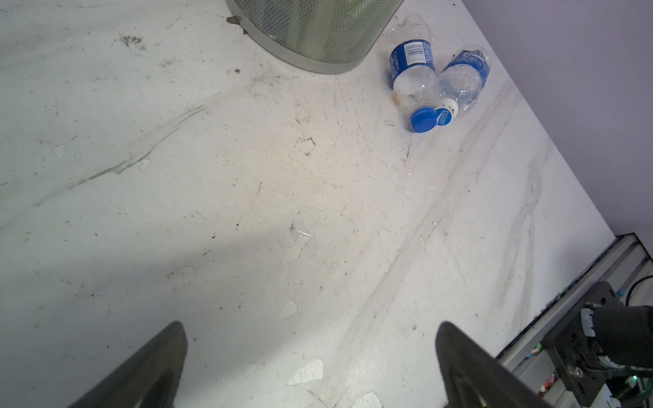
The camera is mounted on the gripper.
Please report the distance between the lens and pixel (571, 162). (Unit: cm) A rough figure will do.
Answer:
About 57 cm
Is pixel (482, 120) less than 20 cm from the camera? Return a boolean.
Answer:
False
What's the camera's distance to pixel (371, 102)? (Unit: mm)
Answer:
About 340 mm
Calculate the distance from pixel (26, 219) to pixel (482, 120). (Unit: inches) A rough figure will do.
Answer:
About 23 in
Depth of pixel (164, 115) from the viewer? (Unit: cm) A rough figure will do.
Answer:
About 22 cm
